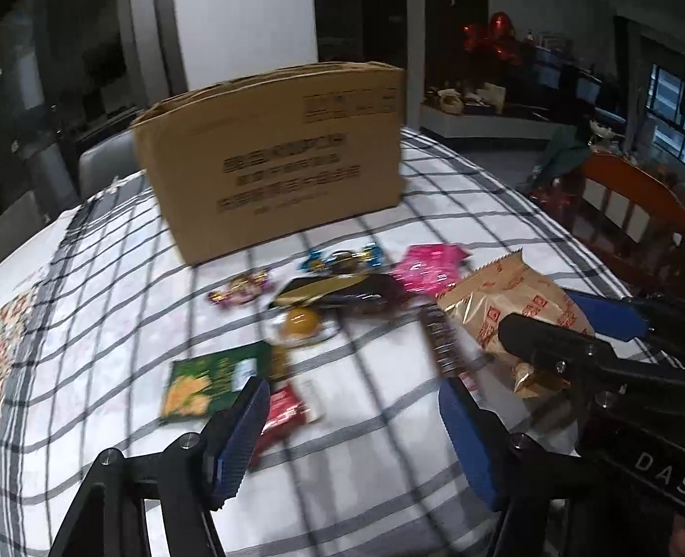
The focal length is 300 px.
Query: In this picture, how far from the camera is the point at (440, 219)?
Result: 12.0 inches
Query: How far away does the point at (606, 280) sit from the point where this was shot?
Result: 8.9 inches
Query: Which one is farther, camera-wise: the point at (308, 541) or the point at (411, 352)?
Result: The point at (411, 352)
